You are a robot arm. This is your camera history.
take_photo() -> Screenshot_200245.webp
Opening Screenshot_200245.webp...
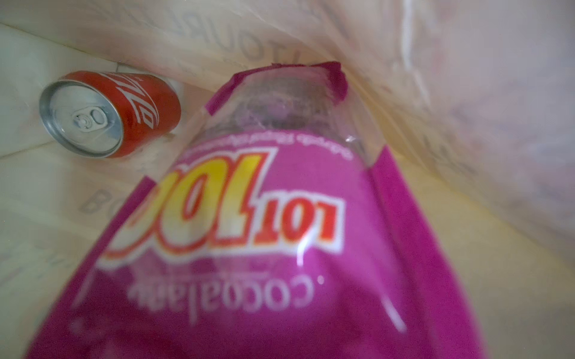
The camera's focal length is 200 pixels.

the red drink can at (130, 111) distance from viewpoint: 0.167 m.
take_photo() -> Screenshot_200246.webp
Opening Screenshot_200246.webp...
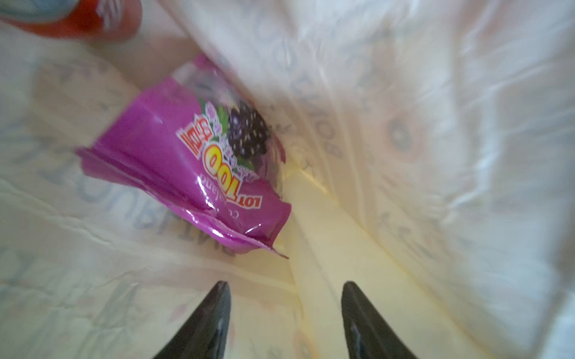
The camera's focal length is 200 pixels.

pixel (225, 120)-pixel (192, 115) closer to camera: Pixel (192, 115).
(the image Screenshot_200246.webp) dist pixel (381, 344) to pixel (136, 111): 0.136 m.
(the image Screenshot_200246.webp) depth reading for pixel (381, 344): 0.060 m.
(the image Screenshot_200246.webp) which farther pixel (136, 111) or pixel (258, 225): Pixel (258, 225).
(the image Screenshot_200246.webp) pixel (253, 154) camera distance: 0.181 m.
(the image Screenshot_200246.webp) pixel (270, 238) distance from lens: 0.172 m.
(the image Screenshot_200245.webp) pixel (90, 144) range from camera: 0.164 m.
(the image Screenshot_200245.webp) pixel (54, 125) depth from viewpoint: 0.153 m.
